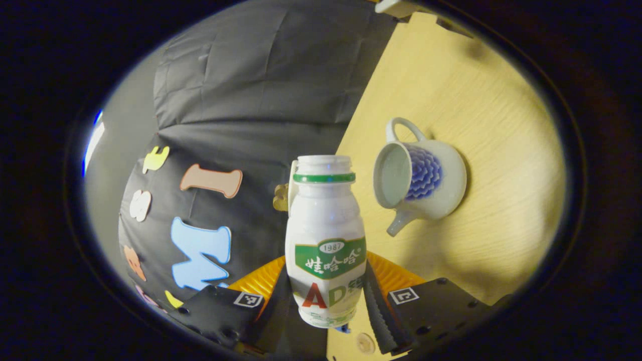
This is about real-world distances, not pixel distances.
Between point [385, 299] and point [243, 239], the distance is twenty-two inches.
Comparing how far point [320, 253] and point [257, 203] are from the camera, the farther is point [257, 203].
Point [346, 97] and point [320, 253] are thirty inches apart.
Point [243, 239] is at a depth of twenty inches.
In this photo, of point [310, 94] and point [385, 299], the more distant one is point [310, 94].
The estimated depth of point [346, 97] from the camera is twenty-six inches.
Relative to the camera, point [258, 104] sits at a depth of twenty-six inches.
